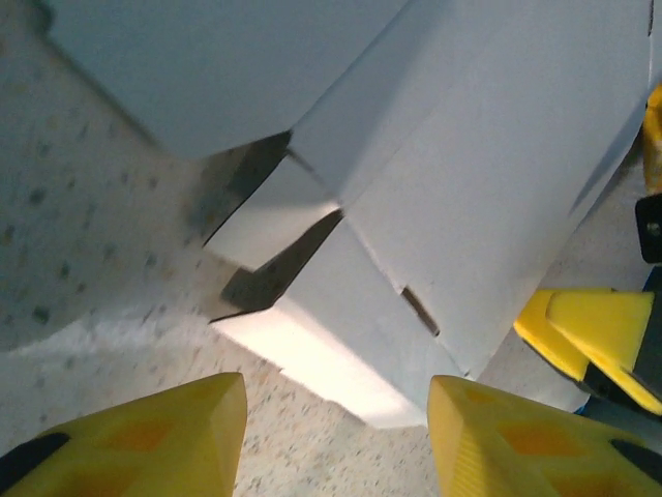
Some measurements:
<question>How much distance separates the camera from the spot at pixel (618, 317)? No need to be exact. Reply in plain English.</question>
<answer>Its depth is about 17 cm.</answer>
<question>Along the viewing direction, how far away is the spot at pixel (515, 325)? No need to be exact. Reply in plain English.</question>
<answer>I'd say 24 cm.</answer>
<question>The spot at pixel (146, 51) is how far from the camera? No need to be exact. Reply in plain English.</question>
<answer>9 cm, roughly.</answer>
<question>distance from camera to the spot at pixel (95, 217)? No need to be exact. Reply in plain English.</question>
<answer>It's about 10 cm away.</answer>
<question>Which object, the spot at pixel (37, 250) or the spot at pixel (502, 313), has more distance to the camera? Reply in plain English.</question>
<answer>Farther: the spot at pixel (502, 313)</answer>
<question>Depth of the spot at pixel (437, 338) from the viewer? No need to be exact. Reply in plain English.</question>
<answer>Looks like 17 cm.</answer>
